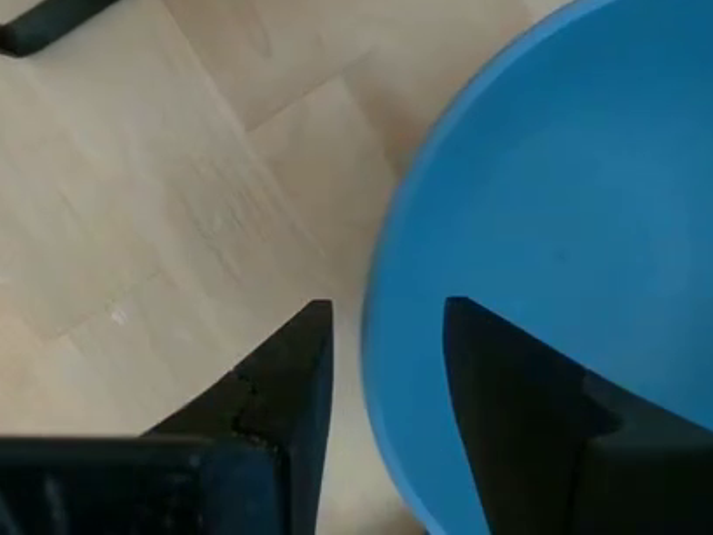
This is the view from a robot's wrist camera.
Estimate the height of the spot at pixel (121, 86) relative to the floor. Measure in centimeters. 0.0
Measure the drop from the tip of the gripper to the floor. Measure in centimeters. 7.7
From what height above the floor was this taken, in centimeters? 18.0
